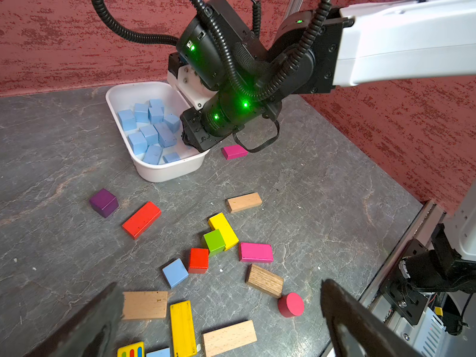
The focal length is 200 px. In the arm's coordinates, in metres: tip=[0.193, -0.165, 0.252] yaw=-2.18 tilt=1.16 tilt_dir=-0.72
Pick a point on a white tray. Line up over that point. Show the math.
White tray: at (155, 176)
Spot straight below the gripper: (180, 329)
Offset right in the image: about -0.077 m
Offset up in the image: about 0.221 m
Image right, in the arm's axes = (cos(yaw), sin(yaw)) = (cos(-2.18), sin(-2.18)) = (-0.572, -0.820)
Image up, in the arm's axes = (-sin(yaw), cos(yaw)) = (0.820, -0.572)
Move = offset right * image right + offset up * image up = -0.077 * (-0.572, -0.820) + 0.221 * (0.820, -0.572) = (0.225, -0.063) m
New position = tip + move = (0.193, -0.165) + (0.225, -0.063) = (0.418, -0.228) m
Distance to move = sqrt(0.225^2 + (-0.063)^2) = 0.234 m
Lined up already (within 0.02 m)? 0.234 >= 0.02, so no
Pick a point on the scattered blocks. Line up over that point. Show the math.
Scattered blocks: at (217, 241)
Spot straight below the gripper: (180, 329)
Offset right in the image: about 0.044 m
Offset up in the image: about 0.114 m
Image right, in the arm's axes = (cos(yaw), sin(yaw)) = (cos(-2.18), sin(-2.18)) = (-0.572, -0.820)
Image up, in the arm's axes = (-sin(yaw), cos(yaw)) = (0.820, -0.572)
Move = offset right * image right + offset up * image up = 0.044 * (-0.572, -0.820) + 0.114 * (0.820, -0.572) = (0.068, -0.101) m
New position = tip + move = (0.193, -0.165) + (0.068, -0.101) = (0.261, -0.266) m
Distance to move = sqrt(0.068^2 + (-0.101)^2) = 0.122 m
Lined up already (within 0.02 m)? 0.122 >= 0.02, so no
